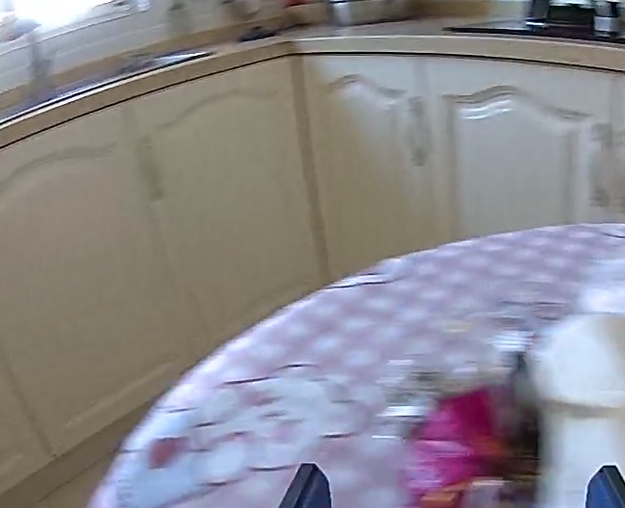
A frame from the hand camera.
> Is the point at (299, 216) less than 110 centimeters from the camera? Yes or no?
No
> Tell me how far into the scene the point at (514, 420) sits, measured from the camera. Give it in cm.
20.9 centimeters
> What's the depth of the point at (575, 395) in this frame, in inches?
7.0 inches
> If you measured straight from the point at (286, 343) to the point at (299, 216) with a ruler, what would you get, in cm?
121.7 centimeters
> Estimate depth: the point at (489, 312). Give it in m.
0.336 meters
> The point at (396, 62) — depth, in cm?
115.5 centimeters
